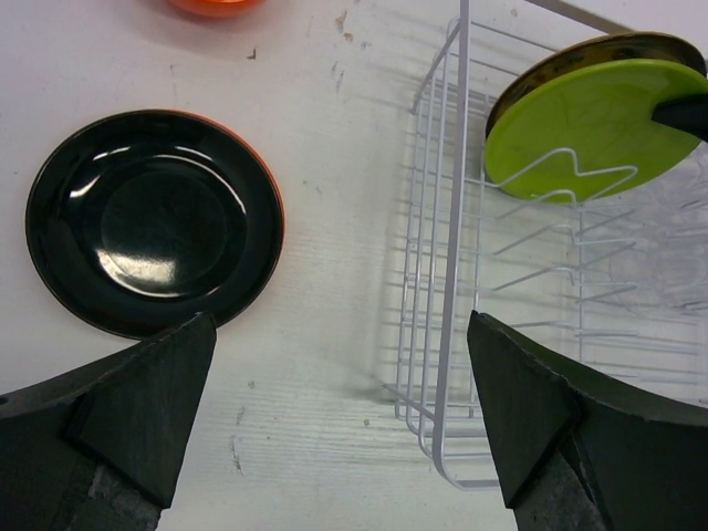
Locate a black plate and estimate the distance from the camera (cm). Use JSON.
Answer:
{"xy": [149, 221], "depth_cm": 28.2}

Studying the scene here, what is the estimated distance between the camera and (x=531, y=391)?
3.87 inches

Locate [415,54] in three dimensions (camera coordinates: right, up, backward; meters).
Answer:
(0.048, 0.188, -0.375)

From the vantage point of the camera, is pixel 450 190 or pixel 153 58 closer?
pixel 153 58

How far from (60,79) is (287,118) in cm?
15.1

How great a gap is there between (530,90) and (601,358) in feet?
0.876

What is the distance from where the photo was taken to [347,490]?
32.1 cm

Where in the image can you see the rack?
(448, 277)

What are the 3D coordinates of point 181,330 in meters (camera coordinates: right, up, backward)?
(-0.051, -0.018, -0.123)

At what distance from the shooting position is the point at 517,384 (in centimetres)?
10.6

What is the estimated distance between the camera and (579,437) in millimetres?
79

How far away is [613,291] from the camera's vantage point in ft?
1.393

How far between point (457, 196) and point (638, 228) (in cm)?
30.8

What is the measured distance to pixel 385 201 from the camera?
0.353m

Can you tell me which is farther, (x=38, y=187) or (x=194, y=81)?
(x=194, y=81)

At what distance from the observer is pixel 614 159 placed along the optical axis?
34.2 cm

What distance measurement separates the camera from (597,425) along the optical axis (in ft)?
0.241

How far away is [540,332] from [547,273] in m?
0.055

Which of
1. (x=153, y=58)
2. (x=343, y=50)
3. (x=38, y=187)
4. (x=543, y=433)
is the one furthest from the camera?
(x=343, y=50)
